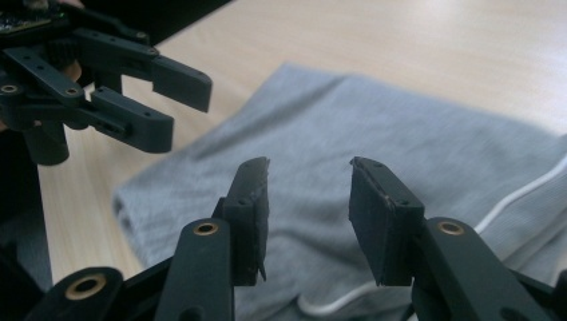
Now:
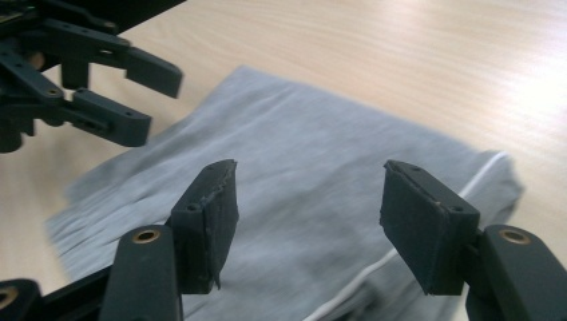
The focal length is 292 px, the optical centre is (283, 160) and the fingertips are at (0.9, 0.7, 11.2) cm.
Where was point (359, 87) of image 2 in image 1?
[408, 77]
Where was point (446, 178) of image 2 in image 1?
[527, 161]
